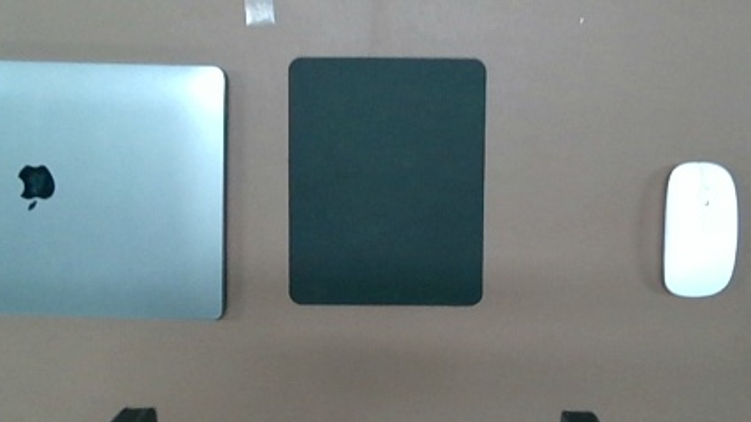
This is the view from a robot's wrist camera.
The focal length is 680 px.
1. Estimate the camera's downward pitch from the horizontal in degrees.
82
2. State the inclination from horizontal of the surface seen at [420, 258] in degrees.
0
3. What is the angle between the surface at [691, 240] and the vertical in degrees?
85
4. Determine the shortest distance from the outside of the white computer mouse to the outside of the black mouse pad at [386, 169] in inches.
5.8
